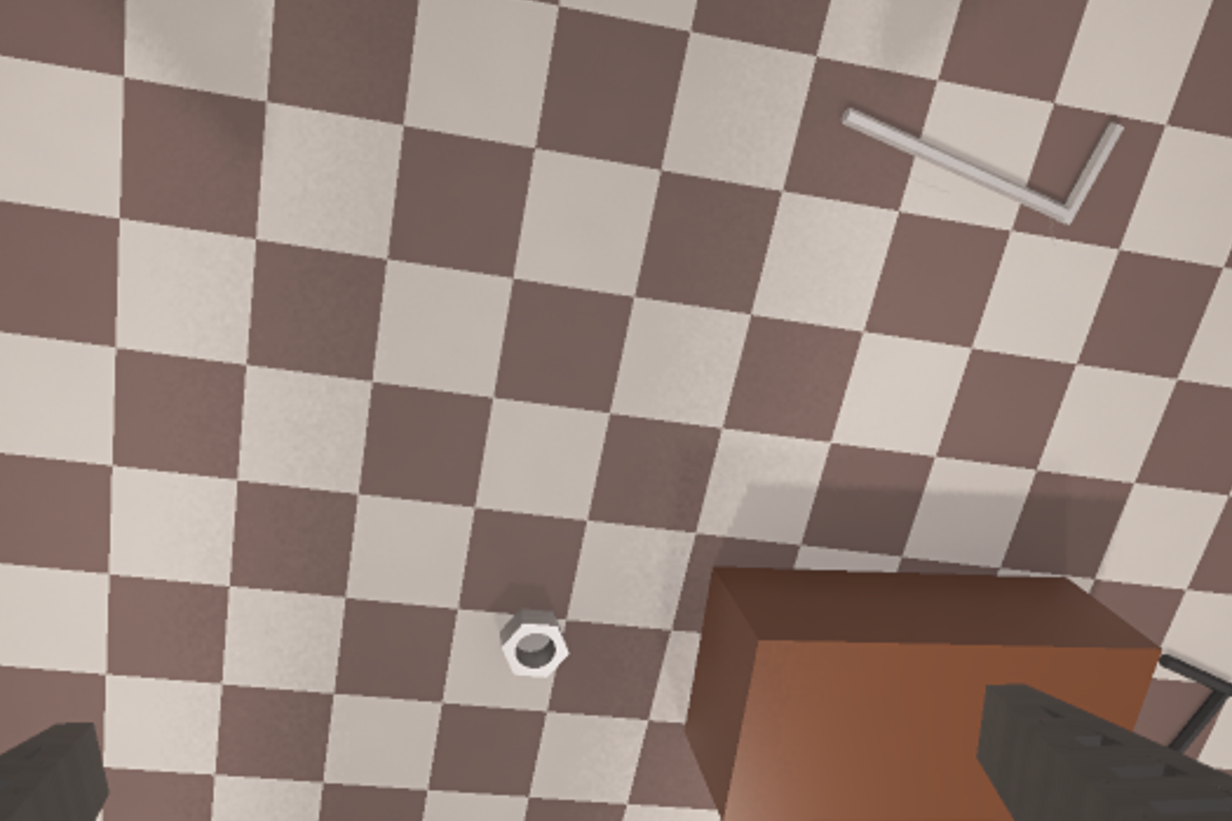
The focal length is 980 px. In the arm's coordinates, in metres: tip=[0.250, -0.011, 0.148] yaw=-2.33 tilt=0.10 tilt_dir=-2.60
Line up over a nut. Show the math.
Nut: at (540, 657)
Where the gripper would land: (482, 449)
Error right in the image ≈ 0.009 m
Error up in the image ≈ -0.049 m
Image right, in the arm's axes = (cos(yaw), sin(yaw)) = (cos(-2.33), sin(-2.33)) = (-0.688, -0.725)
Image up, in the arm's axes = (-sin(yaw), cos(yaw)) = (0.725, -0.688)
Move = error right × image right + error up × image up = 0.009 × (-0.688, -0.725) + (-0.049) × (0.725, -0.688) = (-0.042, 0.027) m
Goal = tip + move = (0.250, -0.011) + (-0.042, 0.027) = (0.208, 0.016) m
Distance to move = √((-0.042)² + 0.027²) = 0.050 m
Already lined up (within 0.02 m)? 0.050 ≥ 0.02, so no
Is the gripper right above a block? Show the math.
Block: at (888, 688)
Where the gripper would land: (482, 449)
Error right in the image ≈ 0.076 m
Error up in the image ≈ -0.045 m
Image right, in the arm's axes = (cos(yaw), sin(yaw)) = (cos(-2.33), sin(-2.33)) = (-0.688, -0.725)
Image up, in the arm's axes = (-sin(yaw), cos(yaw)) = (0.725, -0.688)
Move = error right × image right + error up × image up = 0.076 × (-0.688, -0.725) + (-0.045) × (0.725, -0.688) = (-0.085, -0.024) m
Goal = tip + move = (0.250, -0.011) + (-0.085, -0.024) = (0.165, -0.035) m
Distance to move = √((-0.085)² + (-0.024)²) = 0.088 m
Lined up (within 0.02 m)? 0.088 ≥ 0.02, so no
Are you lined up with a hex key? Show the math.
Hex key: at (984, 174)
Where the gripper would land: (482, 449)
Error right in the image ≈ 0.099 m
Error up in the image ≈ 0.050 m
Image right, in the arm's axes = (cos(yaw), sin(yaw)) = (cos(-2.33), sin(-2.33)) = (-0.688, -0.725)
Image up, in the arm's axes = (-sin(yaw), cos(yaw)) = (0.725, -0.688)
Move = error right × image right + error up × image up = 0.099 × (-0.688, -0.725) + 0.050 × (0.725, -0.688) = (-0.032, -0.106) m
Goal = tip + move = (0.250, -0.011) + (-0.032, -0.106) = (0.218, -0.117) m
Distance to move = √((-0.032)² + (-0.106)²) = 0.111 m
Lined up (within 0.02 m)? 0.111 ≥ 0.02, so no
